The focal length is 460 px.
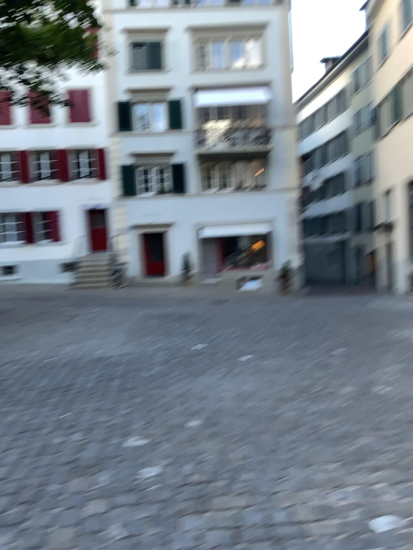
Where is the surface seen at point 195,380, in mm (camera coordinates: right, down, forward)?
(-97, 1106, 4523)

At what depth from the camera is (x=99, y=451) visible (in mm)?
2984

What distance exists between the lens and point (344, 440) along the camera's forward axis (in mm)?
3084

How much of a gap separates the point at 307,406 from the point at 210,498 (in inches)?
64.2

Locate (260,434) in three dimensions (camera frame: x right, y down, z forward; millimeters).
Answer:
(388, 1171, 3229)

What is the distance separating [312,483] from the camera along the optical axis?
8.30 feet

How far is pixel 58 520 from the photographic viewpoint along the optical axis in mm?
2270

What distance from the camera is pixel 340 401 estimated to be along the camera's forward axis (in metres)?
3.86

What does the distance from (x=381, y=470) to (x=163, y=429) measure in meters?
1.48

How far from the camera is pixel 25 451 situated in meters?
3.01

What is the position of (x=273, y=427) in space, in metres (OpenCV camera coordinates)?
(0.50, 1.16, 3.34)

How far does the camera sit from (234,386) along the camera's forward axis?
14.2 ft

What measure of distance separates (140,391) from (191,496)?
186 cm

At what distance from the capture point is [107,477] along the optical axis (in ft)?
8.69

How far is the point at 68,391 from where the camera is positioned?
4.22 meters
